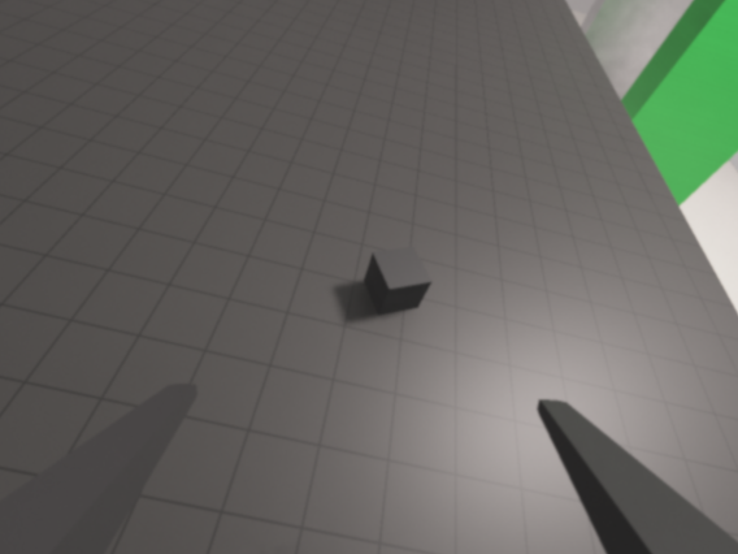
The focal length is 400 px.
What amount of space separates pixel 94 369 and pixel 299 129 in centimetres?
23.7

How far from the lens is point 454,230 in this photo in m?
0.302

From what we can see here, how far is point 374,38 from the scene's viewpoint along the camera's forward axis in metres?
0.491

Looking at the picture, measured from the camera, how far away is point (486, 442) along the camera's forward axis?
0.205 metres

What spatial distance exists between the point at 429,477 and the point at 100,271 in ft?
0.661

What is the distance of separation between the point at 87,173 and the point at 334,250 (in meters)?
0.166

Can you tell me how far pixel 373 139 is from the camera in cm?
35.4

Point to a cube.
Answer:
(396, 280)

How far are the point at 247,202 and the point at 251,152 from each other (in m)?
0.055

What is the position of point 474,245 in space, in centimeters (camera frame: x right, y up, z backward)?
(7.8, 2.3, -29.7)

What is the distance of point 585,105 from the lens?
1.633ft

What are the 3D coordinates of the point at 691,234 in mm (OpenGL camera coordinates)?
(293, 38, -367)

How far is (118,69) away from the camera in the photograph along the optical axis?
1.113 ft

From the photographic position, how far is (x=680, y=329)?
0.941 feet

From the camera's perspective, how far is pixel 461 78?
0.471 meters
